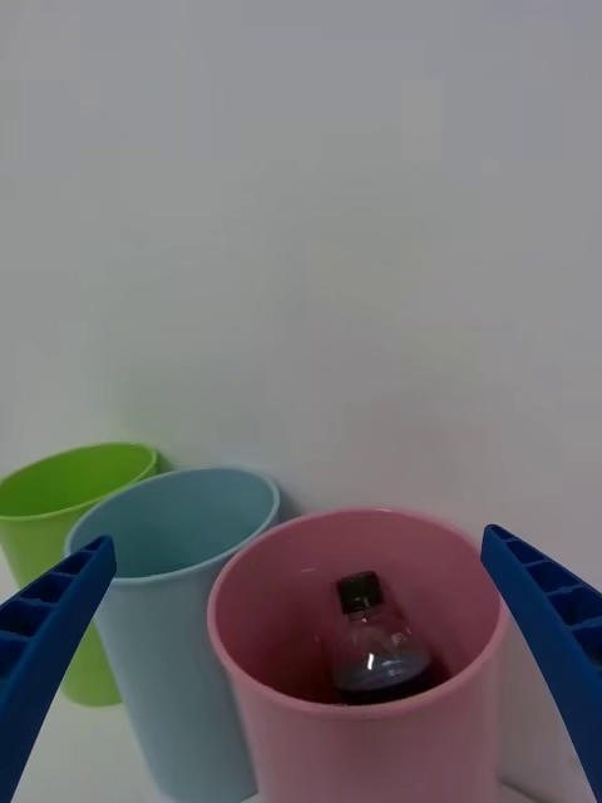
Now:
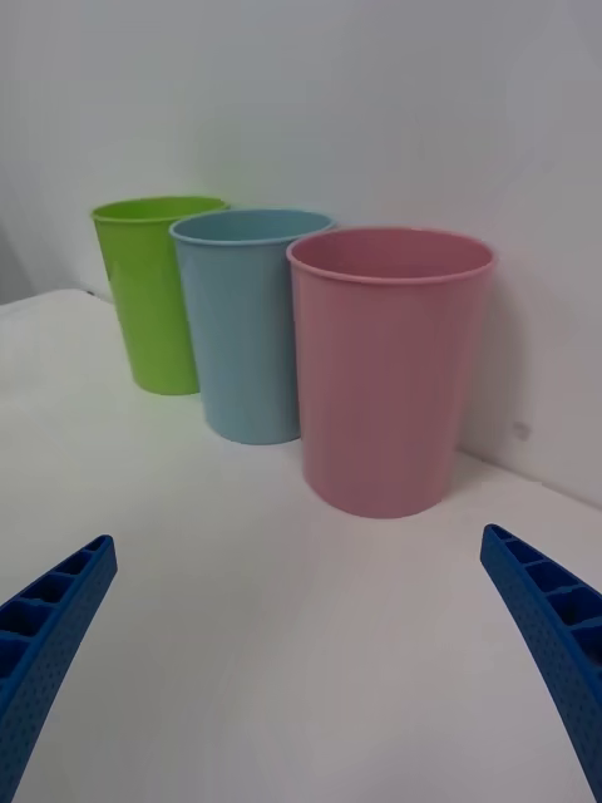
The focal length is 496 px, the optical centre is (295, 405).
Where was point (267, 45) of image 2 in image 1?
[176, 294]
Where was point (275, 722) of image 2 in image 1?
out of view
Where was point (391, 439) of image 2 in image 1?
out of view
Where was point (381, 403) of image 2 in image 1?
out of view
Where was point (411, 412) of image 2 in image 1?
out of view
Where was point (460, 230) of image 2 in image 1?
[438, 505]
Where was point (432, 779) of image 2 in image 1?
out of view
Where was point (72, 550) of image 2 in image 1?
out of view
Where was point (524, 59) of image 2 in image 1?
[481, 324]
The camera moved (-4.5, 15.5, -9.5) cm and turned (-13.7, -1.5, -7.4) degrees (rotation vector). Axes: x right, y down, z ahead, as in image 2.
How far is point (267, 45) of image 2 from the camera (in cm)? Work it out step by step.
Match in image 1: (176, 294)
Lens distortion: too large to triangulate
Depth by eye ~ 48.9 cm
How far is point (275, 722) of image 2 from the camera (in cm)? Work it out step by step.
Match in image 1: out of view, so can't triangulate
Depth by eye ~ 30.1 cm
